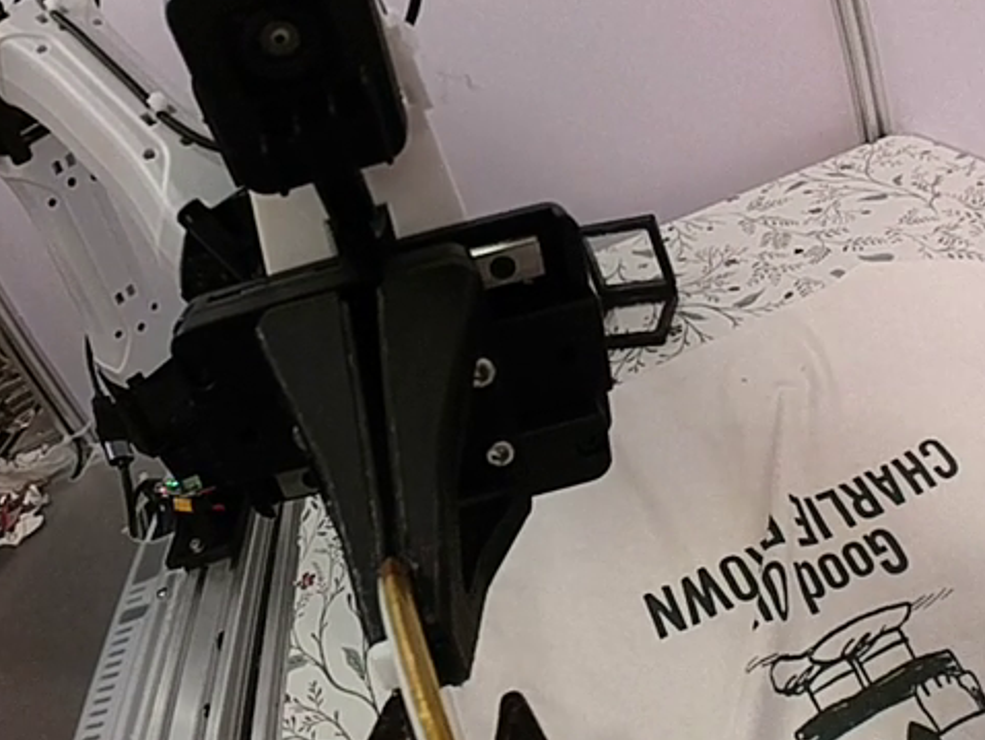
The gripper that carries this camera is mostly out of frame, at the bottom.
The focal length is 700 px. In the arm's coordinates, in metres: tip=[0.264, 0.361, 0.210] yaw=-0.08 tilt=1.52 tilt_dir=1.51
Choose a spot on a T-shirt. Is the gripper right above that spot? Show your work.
T-shirt: at (806, 631)
Where the gripper would land: (454, 722)
Error right in the image ≈ 0.093 m
Error up in the image ≈ 0.126 m
Image right, in the arm's axes = (cos(yaw), sin(yaw)) = (cos(-0.08), sin(-0.08)) = (0.997, -0.080)
Image up, in the arm's axes = (-sin(yaw), cos(yaw)) = (0.080, 0.997)
Move = error right × image right + error up × image up = 0.093 × (0.997, -0.080) + 0.126 × (0.080, 0.997) = (0.103, 0.118) m
Target = tip + move = (0.264, 0.361) + (0.103, 0.118) = (0.367, 0.479) m
Distance to move = √(0.103² + 0.118²) = 0.157 m
Lined up (within 0.02 m)? 0.157 ≥ 0.02, so no
